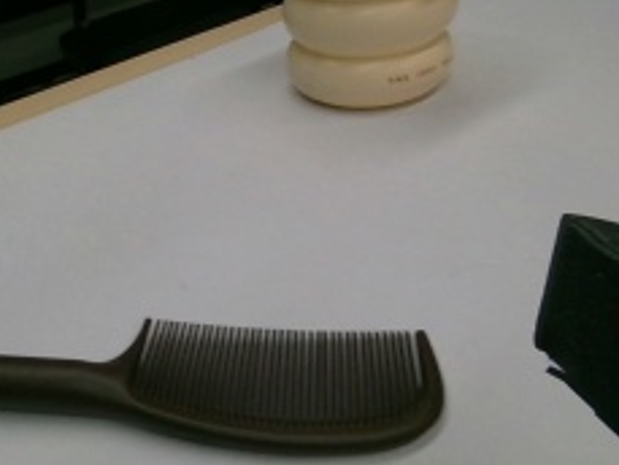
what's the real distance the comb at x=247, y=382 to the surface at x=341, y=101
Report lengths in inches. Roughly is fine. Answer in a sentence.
Measured in 3D, the distance from the comb at x=247, y=382 to the surface at x=341, y=101 is 8 in.
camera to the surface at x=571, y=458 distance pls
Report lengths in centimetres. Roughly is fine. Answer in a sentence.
From the lens, the surface at x=571, y=458 is about 18 cm away.
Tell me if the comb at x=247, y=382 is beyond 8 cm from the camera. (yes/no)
Yes.
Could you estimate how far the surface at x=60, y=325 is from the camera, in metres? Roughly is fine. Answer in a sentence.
From the lens, the surface at x=60, y=325 is about 0.23 m away.
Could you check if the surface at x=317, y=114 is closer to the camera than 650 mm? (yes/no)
Yes.
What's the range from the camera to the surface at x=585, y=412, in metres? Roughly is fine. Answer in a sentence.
The camera is separated from the surface at x=585, y=412 by 0.20 m.
